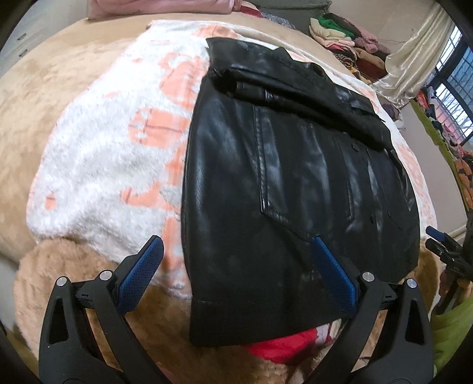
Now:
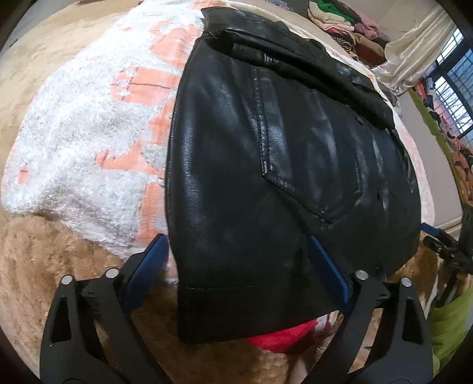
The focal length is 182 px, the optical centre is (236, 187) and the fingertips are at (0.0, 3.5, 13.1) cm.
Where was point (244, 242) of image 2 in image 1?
[245, 266]
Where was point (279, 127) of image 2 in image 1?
[276, 166]
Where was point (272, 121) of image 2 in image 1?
[270, 162]
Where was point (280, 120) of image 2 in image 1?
[277, 159]
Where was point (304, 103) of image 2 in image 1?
[300, 138]
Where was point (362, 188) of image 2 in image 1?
[354, 214]
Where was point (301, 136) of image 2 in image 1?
[296, 172]
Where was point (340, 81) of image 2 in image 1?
[337, 111]
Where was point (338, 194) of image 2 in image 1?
[329, 223]
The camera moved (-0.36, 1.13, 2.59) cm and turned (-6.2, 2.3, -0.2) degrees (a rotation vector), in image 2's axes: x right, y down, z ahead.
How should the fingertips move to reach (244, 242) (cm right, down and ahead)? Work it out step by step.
In image 1: (245, 266)
Lens distortion: small
Without the rotation = (245, 266) rotated by (6.2, -2.3, 0.2) degrees = (237, 244)
Parallax in x = 237 − 244 = -7 px, too small to triangulate
Depth ≈ 10.2 cm
Right of the camera = (x − centre x) × depth / focal length = (244 − 236) × 10.2 / 182 = 0.4 cm
Down from the camera = (y − centre y) × depth / focal length = (242 − 187) × 10.2 / 182 = 3.1 cm
From the fingertips = (right, down, depth) − fingertips = (0.4, 3.1, 10.2) − (0.0, 3.5, 13.1) = (0.4, -0.4, -2.9) cm
Between the fingers? maybe
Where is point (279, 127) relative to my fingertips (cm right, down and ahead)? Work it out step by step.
In image 1: (276, 166)
Lens distortion: too large to triangulate
Depth ≈ 13.9 cm
Right of the camera ≈ 3.5 cm
Down from the camera ≈ -4.9 cm
From the fingertips = (right, down, depth) − fingertips = (3.5, -4.9, 13.9) − (0.0, 3.5, 13.1) = (3.5, -8.4, 0.8) cm
Between the fingers? no
